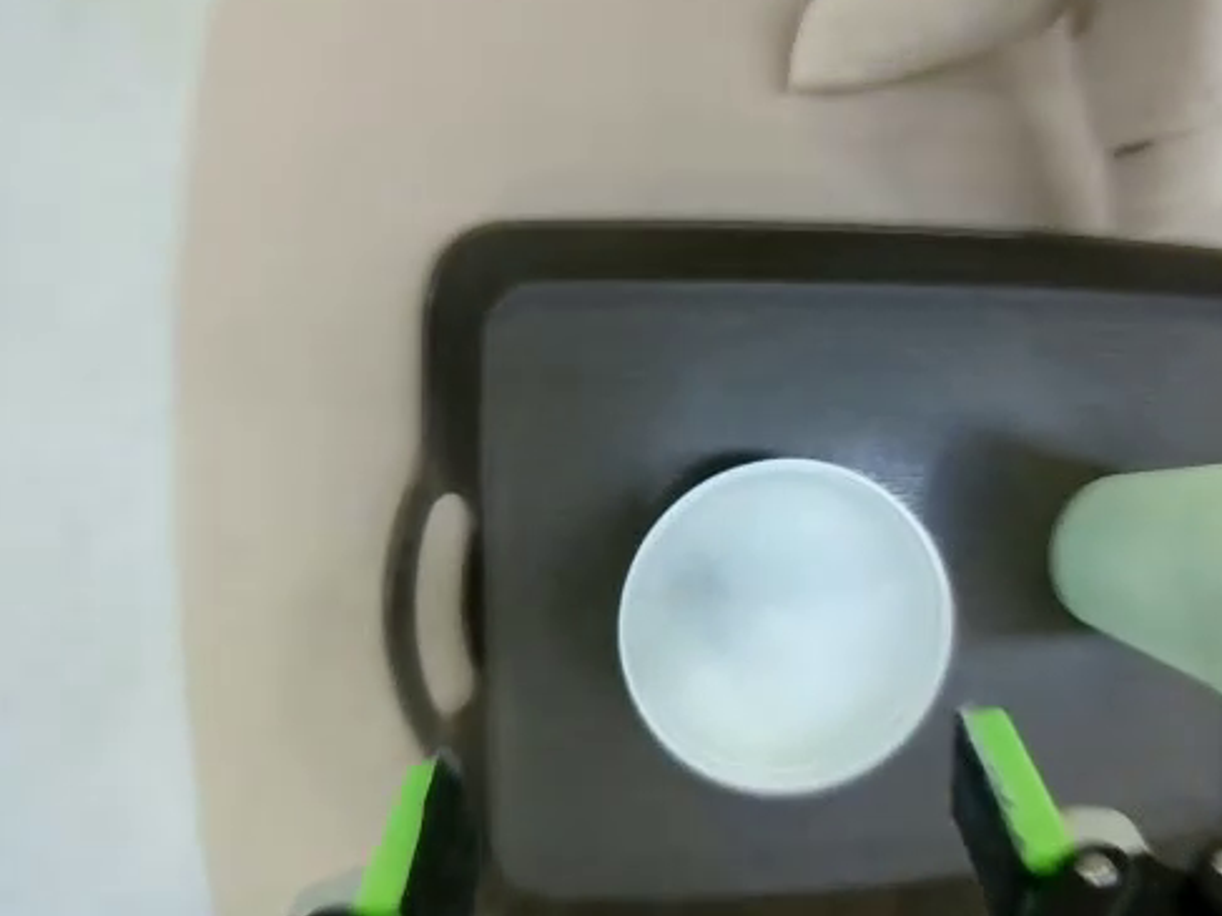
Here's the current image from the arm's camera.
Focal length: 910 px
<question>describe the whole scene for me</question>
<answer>A round white bowl sits on a dark rectangular tray with a handle on its left side, and a pale green cup-like object lies at the right edge. The tray rests on a beige surface with some crumpled cream fabric at the top right. Two black gripper fingers with bright green strips show at the bottom.</answer>
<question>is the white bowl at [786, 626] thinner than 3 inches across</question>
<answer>No.</answer>
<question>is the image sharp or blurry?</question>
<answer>It's somewhat blurry, with soft edges and little fine detail.</answer>
